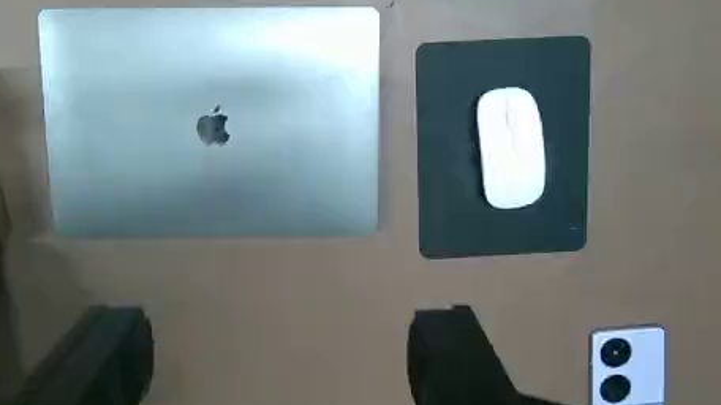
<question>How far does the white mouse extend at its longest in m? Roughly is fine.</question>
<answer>0.11</answer>
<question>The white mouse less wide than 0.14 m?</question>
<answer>Yes</answer>
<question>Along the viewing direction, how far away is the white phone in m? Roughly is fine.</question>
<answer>0.61</answer>
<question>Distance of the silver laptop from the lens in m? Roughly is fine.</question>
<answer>0.56</answer>
